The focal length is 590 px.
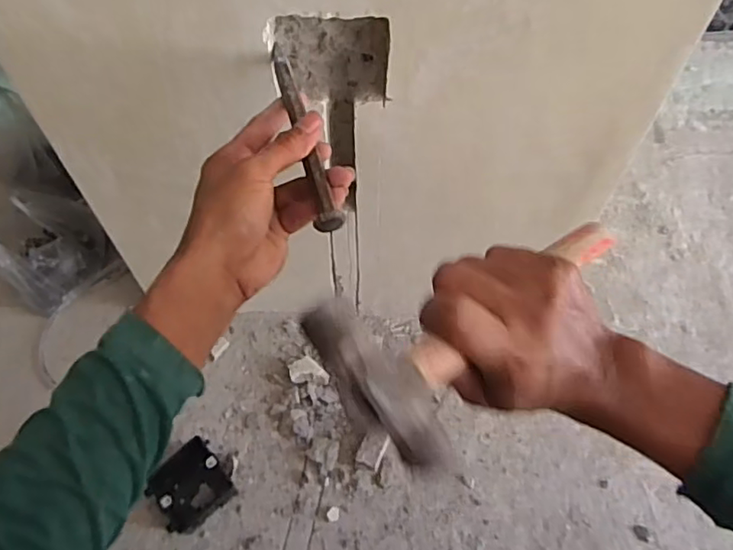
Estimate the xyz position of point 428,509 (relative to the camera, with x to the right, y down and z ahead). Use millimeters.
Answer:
(69, 273, 714)

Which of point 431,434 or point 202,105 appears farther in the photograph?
point 202,105

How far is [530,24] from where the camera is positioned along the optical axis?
41.7cm

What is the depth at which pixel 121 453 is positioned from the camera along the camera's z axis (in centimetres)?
33.8

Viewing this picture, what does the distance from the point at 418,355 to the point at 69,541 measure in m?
0.223

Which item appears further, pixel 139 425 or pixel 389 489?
pixel 389 489

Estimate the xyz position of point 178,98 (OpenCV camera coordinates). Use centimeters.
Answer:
(-16.1, -15.0, 47.9)

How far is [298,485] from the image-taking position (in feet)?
2.351

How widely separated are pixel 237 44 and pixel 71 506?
0.329 meters

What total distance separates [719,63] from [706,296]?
1.687 ft

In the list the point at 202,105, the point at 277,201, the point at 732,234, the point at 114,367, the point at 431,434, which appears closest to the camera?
the point at 431,434

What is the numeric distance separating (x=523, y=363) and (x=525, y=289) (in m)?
0.041

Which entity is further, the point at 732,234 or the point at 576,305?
the point at 732,234

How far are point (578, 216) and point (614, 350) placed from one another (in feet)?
0.928

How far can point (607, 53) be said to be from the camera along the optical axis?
447mm

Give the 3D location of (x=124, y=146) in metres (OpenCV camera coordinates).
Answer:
(-0.231, -0.122, 0.533)

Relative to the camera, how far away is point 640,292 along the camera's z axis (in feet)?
2.840

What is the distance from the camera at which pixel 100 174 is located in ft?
1.865

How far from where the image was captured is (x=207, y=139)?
1.696 ft

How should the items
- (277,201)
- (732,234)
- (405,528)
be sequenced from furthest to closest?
(732,234) → (405,528) → (277,201)

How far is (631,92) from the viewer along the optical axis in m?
0.480

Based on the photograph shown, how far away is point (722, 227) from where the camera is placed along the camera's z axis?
0.914 meters

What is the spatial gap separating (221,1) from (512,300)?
28.6 centimetres
